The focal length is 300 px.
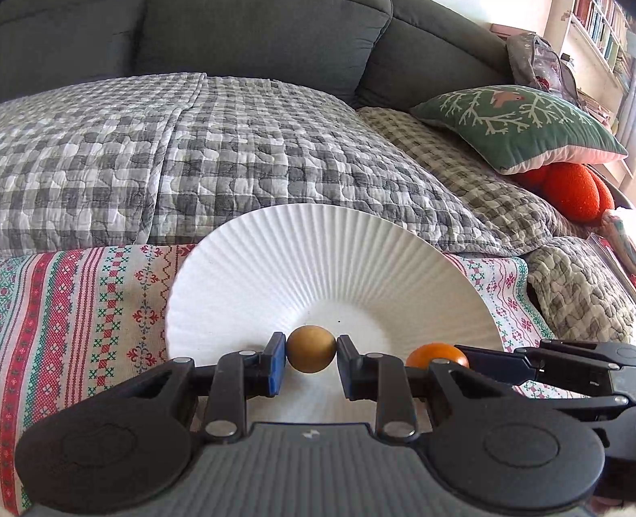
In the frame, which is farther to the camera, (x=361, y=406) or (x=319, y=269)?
(x=319, y=269)

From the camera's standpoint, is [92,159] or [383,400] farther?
[92,159]

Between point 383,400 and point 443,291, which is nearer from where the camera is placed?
point 383,400

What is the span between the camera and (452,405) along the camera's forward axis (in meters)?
0.062

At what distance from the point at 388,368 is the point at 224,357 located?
0.055m

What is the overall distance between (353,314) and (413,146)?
418 millimetres

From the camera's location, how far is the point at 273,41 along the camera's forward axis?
1.742 ft

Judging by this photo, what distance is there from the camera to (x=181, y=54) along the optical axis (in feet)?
1.649

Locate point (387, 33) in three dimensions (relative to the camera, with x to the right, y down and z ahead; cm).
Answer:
(18.1, -57.5, 59.6)

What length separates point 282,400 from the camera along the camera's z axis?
0.140m

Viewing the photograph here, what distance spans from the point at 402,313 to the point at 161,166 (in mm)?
221

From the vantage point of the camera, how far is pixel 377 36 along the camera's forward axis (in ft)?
1.938

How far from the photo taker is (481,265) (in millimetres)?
264

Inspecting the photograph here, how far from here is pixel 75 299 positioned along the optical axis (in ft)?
0.496

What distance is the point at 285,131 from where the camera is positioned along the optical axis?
0.302 meters

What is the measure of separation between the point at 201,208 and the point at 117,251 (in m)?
0.075

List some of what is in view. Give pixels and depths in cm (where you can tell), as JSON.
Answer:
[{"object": "orange fruit", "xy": [437, 352]}, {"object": "green cushion", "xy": [518, 125], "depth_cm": 36.8}, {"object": "grey checked quilt", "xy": [199, 149], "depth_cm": 24.1}, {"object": "small brownish-yellow round fruit", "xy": [312, 349], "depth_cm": 13.8}, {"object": "white ribbed bowl", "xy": [328, 254], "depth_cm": 22.4}, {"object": "orange pillow", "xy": [574, 193]}]

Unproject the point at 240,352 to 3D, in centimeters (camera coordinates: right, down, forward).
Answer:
(-2.8, 3.4, 10.1)
